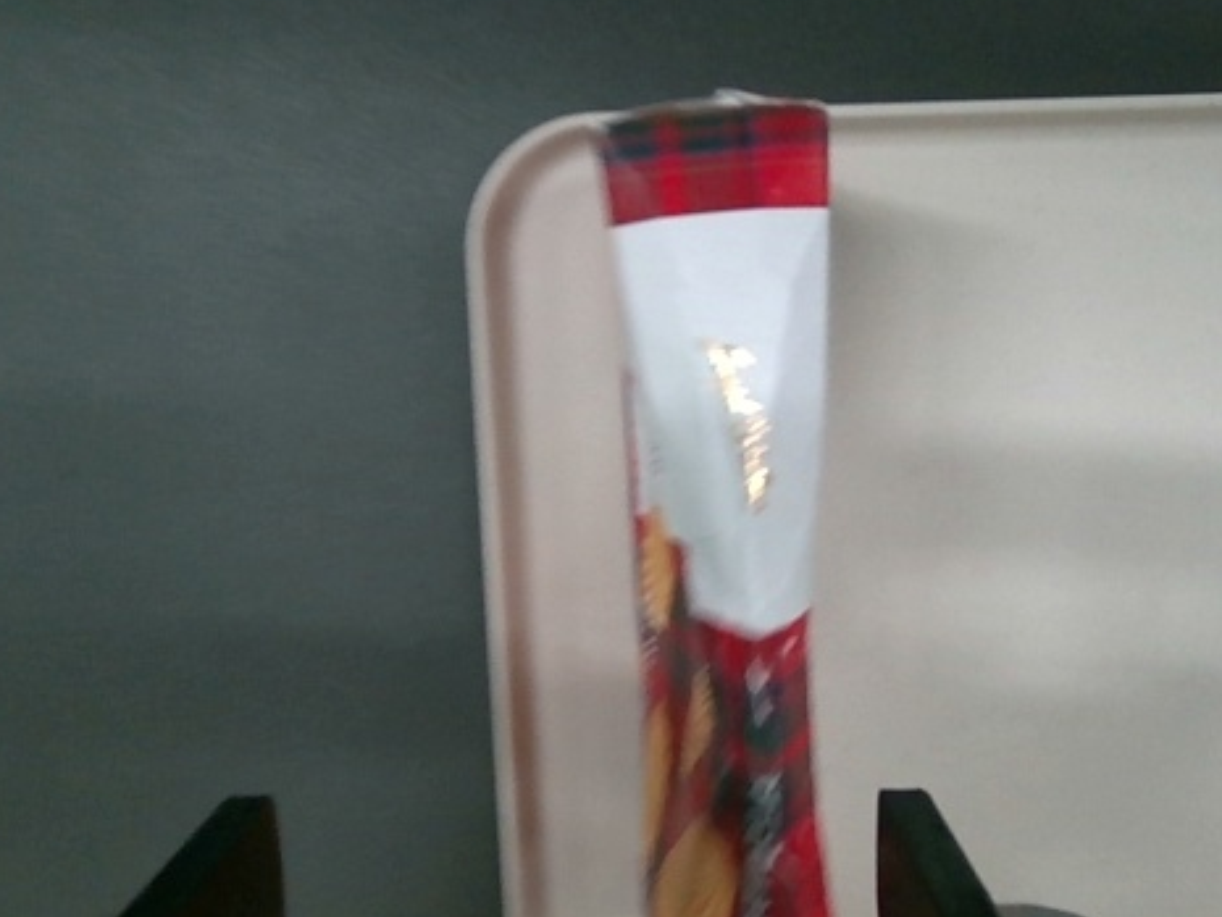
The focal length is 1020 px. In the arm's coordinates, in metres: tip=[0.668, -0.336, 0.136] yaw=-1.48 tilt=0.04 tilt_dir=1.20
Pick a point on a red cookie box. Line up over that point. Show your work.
Red cookie box: at (726, 624)
Going straight down, the gripper lands at: (616, 594)
Gap right in the picture ≈ 0.024 m
Gap up in the picture ≈ 0.036 m (measured in the arm's xy plane; from this camera angle, the point appears below the landing spot)
Picture right, in the arm's axes = (cos(yaw), sin(yaw)) = (cos(-1.48), sin(-1.48)) = (0.091, -0.996)
Picture up, in the arm's axes = (-sin(yaw), cos(yaw)) = (0.996, 0.091)
Move = gap right · picture right + gap up · picture up = 0.024 · (0.091, -0.996) + 0.036 · (0.996, 0.091) = (0.038, -0.021) m
Target = tip + move = (0.668, -0.336) + (0.038, -0.021) = (0.706, -0.357) m
Distance to move = √(0.038² + (-0.021)²) = 0.043 m
Lined up before the move (within 0.02 m)? 0.043 ≥ 0.02, so no
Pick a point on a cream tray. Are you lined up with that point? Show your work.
Cream tray: at (1168, 492)
Going straight down, the gripper lands at: (616, 594)
Gap right in the picture ≈ 0.152 m
Gap up in the picture ≈ 0.028 m
Picture right, in the arm's axes = (cos(yaw), sin(yaw)) = (cos(-1.48), sin(-1.48)) = (0.091, -0.996)
Picture up, in the arm's axes = (-sin(yaw), cos(yaw)) = (0.996, 0.091)
Move = gap right · picture right + gap up · picture up = 0.152 · (0.091, -0.996) + 0.028 · (0.996, 0.091) = (0.042, -0.149) m
Target = tip + move = (0.668, -0.336) + (0.042, -0.149) = (0.710, -0.485) m
Distance to move = √(0.042² + (-0.149)²) = 0.155 m
Lined up (within 0.02 m)? 0.155 ≥ 0.02, so no
